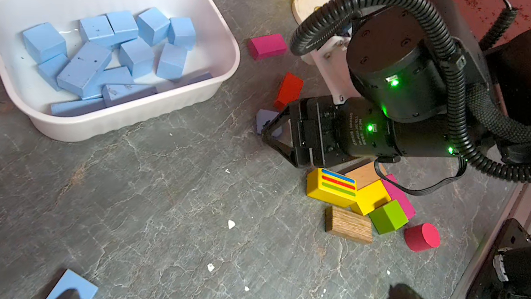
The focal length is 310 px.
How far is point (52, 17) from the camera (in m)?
0.357
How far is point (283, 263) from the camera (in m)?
0.350
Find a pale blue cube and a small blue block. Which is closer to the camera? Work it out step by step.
Pale blue cube: pixel (183, 34), depth ≈ 40.9 cm
Small blue block: pixel (45, 43), depth ≈ 33.3 cm
Comparison: 33.3 < 40.9
Answer: small blue block
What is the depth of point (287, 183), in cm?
40.0
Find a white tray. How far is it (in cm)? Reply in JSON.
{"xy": [61, 1], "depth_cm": 35.1}
